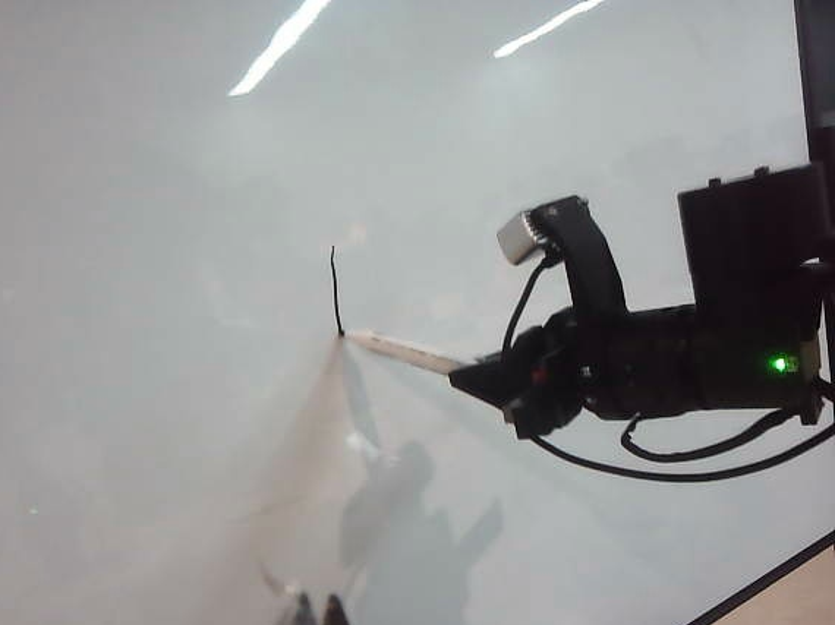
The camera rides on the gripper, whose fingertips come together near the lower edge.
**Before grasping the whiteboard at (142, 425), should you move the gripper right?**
no

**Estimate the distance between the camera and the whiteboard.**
It's about 45.2 cm away.

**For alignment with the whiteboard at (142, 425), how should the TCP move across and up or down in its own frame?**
Move the gripper 15.4 cm left and 18.3 cm down.

